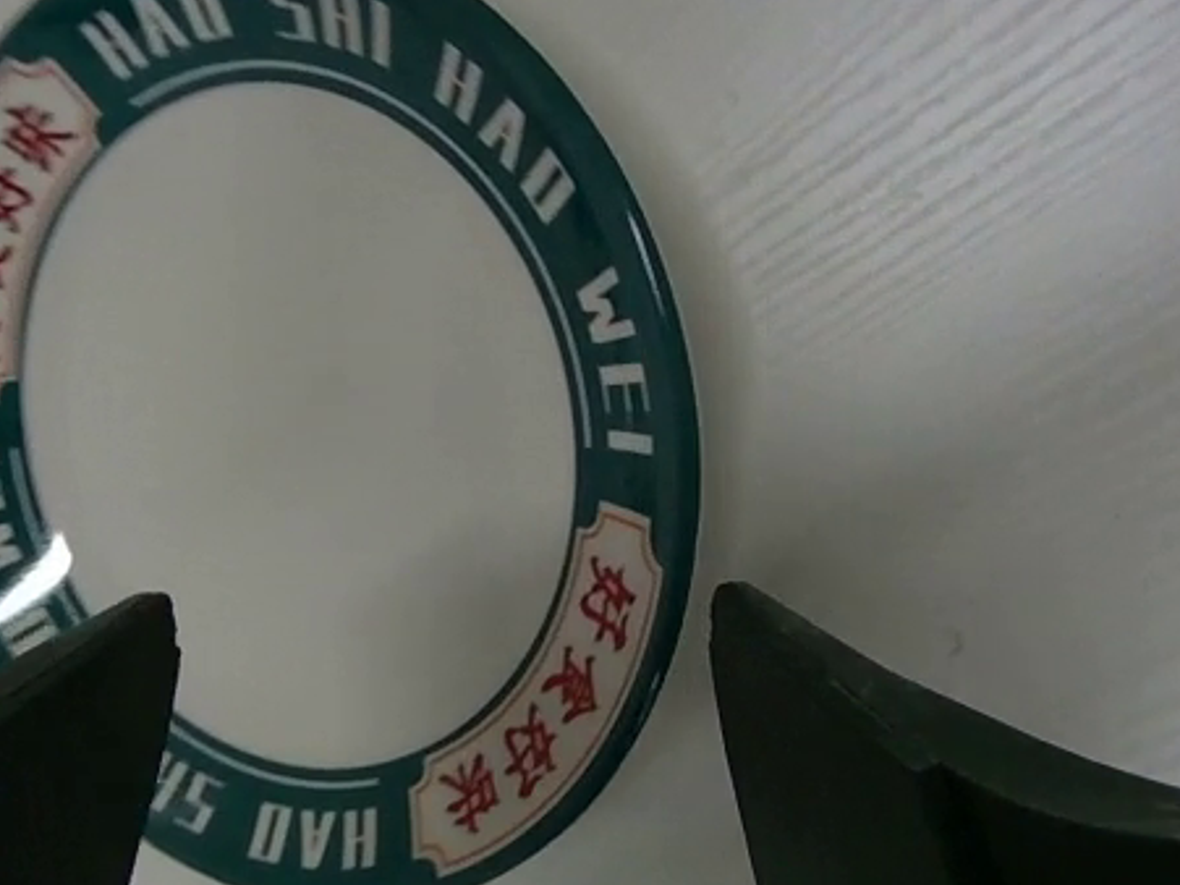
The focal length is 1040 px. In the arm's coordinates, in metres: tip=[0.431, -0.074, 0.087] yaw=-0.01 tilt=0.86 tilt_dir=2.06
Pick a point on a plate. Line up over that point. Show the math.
Plate: pixel (197, 9)
Going straight down, the gripper lands at: (580, 545)
Gap right in the picture ≈ -0.077 m
Gap up in the picture ≈ 0.102 m
Picture right, in the arm's axes = (cos(yaw), sin(yaw)) = (cos(-0.01), sin(-0.01)) = (1.000, -0.010)
Picture up, in the arm's axes = (-sin(yaw), cos(yaw)) = (0.010, 1.000)
Move = gap right × picture right + gap up × picture up = -0.077 × (1.000, -0.010) + 0.102 × (0.010, 1.000) = (-0.076, 0.103) m
Goal = tip + move = (0.431, -0.074) + (-0.076, 0.103) = (0.355, 0.029) m
Length of the move = √((-0.076)² + 0.103²) = 0.128 m
Lined up before the move (within 0.02 m)? 0.128 ≥ 0.02, so no
